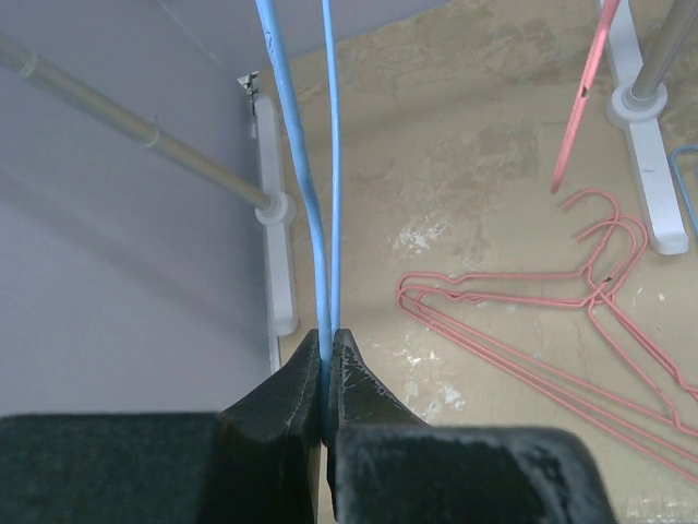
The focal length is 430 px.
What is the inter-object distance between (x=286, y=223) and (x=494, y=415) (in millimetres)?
381

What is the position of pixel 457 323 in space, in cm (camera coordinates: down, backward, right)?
(7.3, -53.6, 13.0)

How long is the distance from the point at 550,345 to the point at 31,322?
523mm

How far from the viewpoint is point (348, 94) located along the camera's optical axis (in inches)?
25.61

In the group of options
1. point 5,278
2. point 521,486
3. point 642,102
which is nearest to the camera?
point 521,486

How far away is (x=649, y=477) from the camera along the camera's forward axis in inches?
17.61

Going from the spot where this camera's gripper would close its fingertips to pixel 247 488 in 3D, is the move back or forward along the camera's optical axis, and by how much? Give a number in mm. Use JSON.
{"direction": "back", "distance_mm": 104}

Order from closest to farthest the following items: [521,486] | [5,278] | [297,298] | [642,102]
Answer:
[521,486]
[5,278]
[642,102]
[297,298]

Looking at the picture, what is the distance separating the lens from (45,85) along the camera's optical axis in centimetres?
32.1

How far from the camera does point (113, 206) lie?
439 millimetres

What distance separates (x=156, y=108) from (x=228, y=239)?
193 mm

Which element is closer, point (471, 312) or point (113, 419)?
point (113, 419)

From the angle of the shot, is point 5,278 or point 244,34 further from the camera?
point 244,34

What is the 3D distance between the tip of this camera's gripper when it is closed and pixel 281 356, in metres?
0.486

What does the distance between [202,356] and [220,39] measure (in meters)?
0.479

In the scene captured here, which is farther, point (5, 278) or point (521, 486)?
point (5, 278)

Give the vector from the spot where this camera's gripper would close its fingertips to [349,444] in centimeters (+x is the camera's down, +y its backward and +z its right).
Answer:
(-1.1, 11.5, 0.8)

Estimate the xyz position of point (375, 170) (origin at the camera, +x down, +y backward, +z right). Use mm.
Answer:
(-137, -613, 31)

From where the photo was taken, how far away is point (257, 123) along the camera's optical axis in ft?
2.210

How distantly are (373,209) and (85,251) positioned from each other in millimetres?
355

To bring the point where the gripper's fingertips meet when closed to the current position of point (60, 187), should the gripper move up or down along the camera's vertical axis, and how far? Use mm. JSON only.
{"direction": "up", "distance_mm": 97}

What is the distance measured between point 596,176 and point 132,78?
0.570 m

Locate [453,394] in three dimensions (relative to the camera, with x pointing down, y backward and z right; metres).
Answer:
(0.160, -0.526, 0.123)

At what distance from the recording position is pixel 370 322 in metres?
0.576

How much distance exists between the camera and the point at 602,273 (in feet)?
1.624

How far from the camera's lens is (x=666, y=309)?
18.43 inches

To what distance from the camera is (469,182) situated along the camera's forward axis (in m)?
0.565
